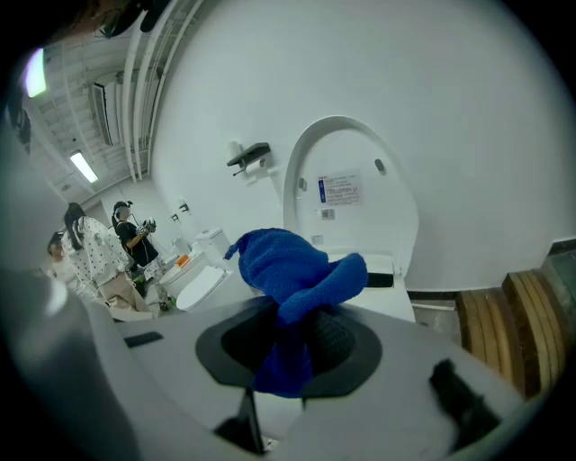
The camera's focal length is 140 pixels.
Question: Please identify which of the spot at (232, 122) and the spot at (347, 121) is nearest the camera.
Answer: The spot at (347, 121).

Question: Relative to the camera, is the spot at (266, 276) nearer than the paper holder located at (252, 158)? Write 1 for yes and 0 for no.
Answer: 1

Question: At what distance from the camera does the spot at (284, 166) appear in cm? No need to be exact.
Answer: 67 centimetres.

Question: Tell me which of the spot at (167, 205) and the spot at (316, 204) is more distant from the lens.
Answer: The spot at (167, 205).

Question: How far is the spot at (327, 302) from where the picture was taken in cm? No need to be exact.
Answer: 8 centimetres.

